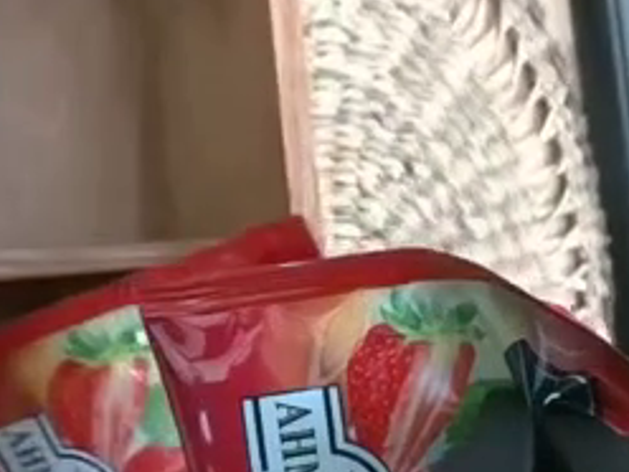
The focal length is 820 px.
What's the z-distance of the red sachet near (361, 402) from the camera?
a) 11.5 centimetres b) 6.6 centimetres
a) 11.5 centimetres

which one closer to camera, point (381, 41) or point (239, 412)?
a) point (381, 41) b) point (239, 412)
b) point (239, 412)

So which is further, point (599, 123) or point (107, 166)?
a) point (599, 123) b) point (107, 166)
a) point (599, 123)

